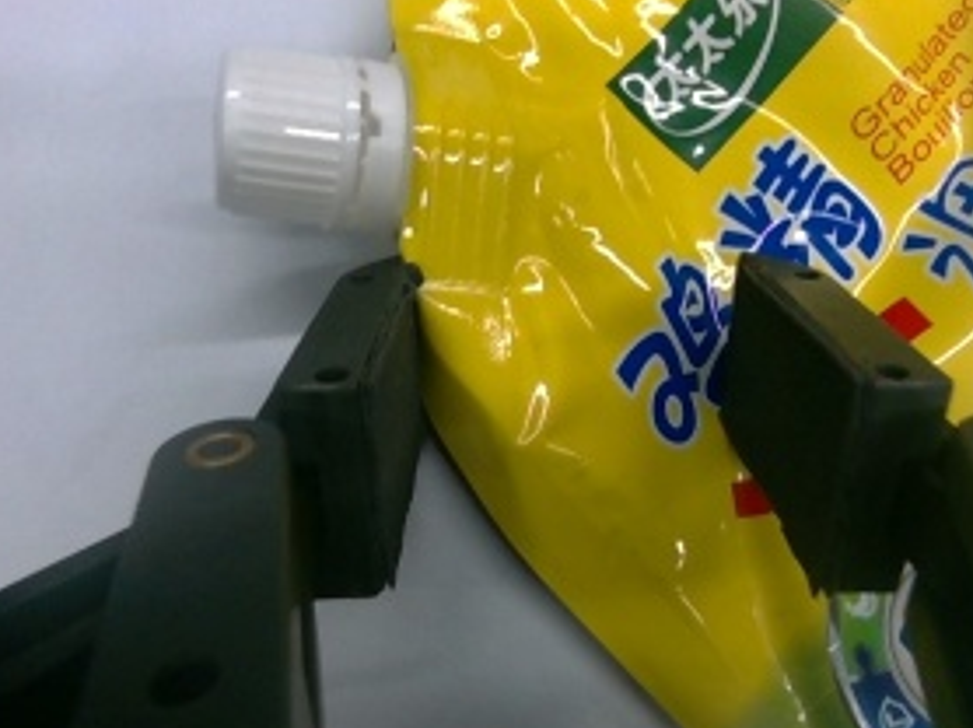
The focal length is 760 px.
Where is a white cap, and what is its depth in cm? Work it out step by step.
Location: (313, 110)
Opposite edges: (217, 133), (409, 148)
Apparent span = √((409 − 217)² + (148 − 133)²) = 193 px
Real span ≈ 2.3 cm
Distance = focal length × real span / apparent span = 760 × 2.3 / 193 = 9.1 cm
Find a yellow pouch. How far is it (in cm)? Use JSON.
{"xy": [953, 120], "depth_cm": 10.6}
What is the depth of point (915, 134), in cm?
10.6
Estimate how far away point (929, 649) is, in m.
0.07
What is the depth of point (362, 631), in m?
0.10
